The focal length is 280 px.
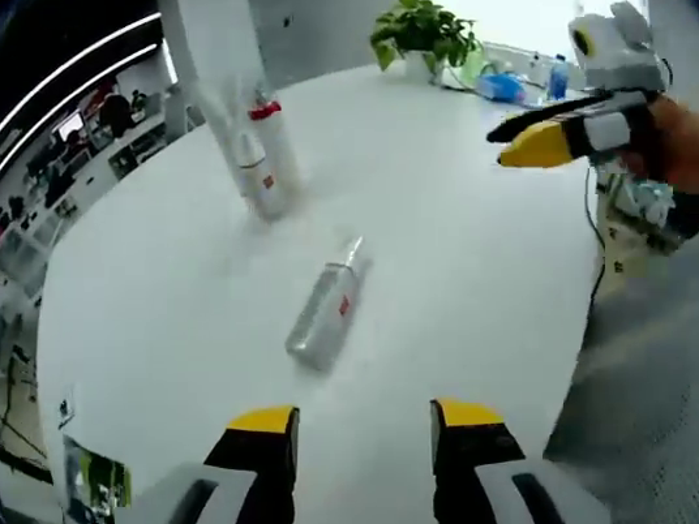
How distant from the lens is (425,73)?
76.1 centimetres

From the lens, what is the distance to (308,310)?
20.6cm

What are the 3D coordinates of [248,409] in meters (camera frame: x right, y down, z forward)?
(-0.081, 0.115, 0.185)

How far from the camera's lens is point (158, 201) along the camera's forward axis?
0.468m

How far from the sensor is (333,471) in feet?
0.486

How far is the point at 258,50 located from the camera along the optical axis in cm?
209.7

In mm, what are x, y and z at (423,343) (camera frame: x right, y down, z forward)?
(58, 64, 205)

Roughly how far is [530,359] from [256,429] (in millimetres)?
204

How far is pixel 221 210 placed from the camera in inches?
15.09

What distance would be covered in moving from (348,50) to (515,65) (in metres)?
1.799

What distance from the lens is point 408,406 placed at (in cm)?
17.4

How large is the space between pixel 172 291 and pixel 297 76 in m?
3.194

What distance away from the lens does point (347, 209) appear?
33.2 centimetres

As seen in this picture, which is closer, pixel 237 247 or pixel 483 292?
pixel 483 292

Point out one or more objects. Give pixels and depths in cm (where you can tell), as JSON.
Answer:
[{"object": "white table", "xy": [459, 265], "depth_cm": 25.2}, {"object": "potted plant", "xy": [427, 24]}, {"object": "clear bottle", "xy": [325, 308]}]

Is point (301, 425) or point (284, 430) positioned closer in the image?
point (284, 430)

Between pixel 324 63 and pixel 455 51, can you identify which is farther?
pixel 324 63

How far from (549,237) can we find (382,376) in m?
0.245
